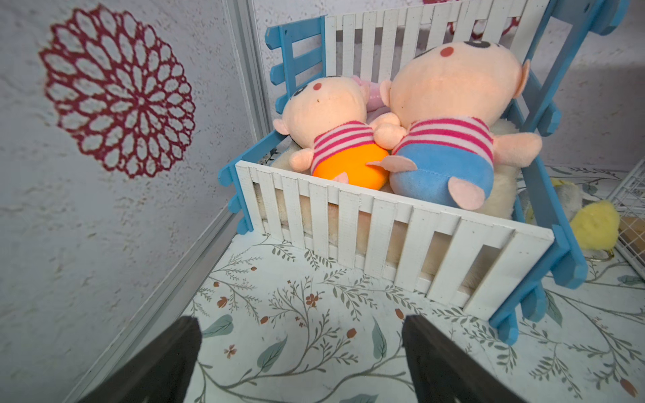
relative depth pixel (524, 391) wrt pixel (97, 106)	-0.060m.
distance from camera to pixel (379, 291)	0.232m.
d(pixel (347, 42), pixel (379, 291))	0.351m.
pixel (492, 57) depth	0.203m.
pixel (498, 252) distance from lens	0.163m.
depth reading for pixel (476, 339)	0.191m.
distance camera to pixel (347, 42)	0.362m.
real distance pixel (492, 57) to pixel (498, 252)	0.164m.
